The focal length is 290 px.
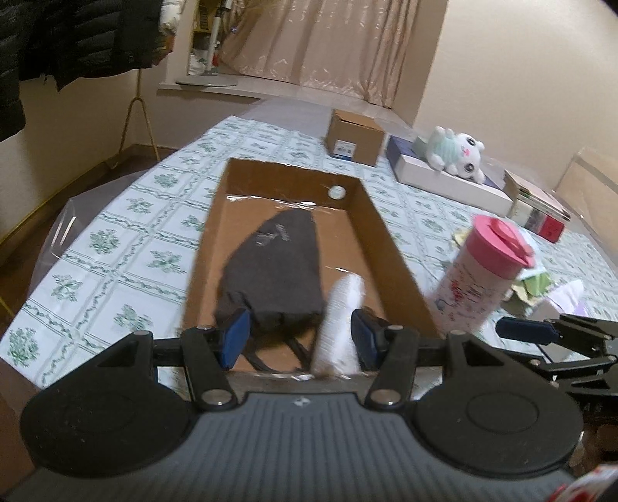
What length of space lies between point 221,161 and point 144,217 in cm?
22.9

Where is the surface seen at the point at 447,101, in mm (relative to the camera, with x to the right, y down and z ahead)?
(805, -787, 1299)

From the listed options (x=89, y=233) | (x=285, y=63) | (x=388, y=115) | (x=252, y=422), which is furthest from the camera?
(x=285, y=63)

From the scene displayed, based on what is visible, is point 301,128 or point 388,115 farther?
point 388,115

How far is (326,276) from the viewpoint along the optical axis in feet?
1.161

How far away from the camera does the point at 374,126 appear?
69.9cm

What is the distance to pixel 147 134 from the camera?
152.5cm

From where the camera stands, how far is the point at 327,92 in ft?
6.290

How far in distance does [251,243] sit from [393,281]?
0.542 feet

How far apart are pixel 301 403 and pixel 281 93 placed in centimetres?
176.7

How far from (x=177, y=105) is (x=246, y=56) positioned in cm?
85.4

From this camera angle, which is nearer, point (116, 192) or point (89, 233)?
point (89, 233)

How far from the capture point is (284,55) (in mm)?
1889

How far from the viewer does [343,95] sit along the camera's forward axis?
6.488ft

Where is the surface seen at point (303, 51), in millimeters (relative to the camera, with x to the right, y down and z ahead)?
(17, -1470, 1852)

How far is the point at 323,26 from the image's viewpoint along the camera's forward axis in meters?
1.713

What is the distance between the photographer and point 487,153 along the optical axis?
4.651ft

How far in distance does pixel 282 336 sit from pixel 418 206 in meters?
0.459

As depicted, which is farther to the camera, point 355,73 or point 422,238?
point 355,73

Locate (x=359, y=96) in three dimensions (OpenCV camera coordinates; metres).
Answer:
(0.457, -1.157, 2.022)

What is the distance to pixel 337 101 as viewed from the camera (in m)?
1.692

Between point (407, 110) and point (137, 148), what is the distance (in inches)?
68.11

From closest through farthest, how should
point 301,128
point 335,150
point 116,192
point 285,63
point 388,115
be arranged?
point 116,192
point 335,150
point 301,128
point 388,115
point 285,63
